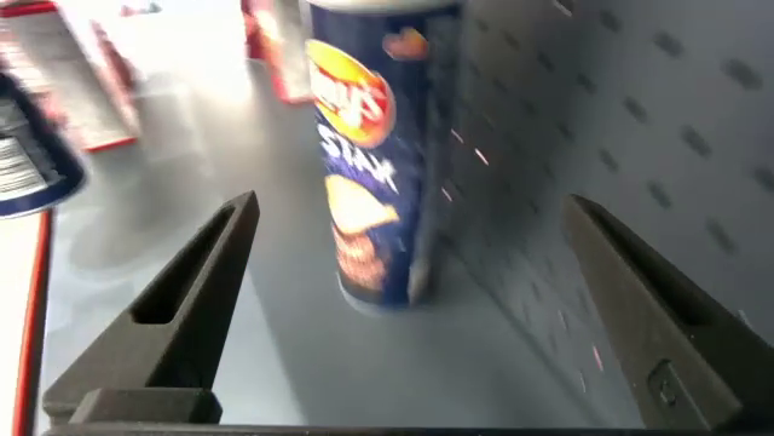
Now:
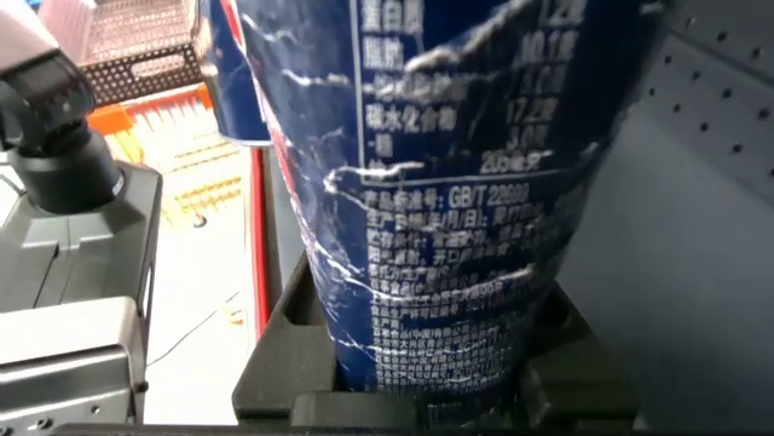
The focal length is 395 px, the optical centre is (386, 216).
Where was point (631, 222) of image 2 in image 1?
hidden
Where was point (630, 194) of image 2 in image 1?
hidden
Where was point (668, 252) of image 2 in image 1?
hidden
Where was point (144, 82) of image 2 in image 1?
out of view
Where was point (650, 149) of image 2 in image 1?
hidden
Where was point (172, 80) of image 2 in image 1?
out of view
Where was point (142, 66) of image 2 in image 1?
out of view
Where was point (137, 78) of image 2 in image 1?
out of view
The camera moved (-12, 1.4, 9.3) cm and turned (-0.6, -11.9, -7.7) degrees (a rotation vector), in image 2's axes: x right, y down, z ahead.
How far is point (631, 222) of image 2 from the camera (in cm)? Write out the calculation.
In image 1: hidden, so can't triangulate
Depth ≈ 25.1 cm
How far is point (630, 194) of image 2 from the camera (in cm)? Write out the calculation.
In image 1: hidden, so can't triangulate
Depth ≈ 26.8 cm
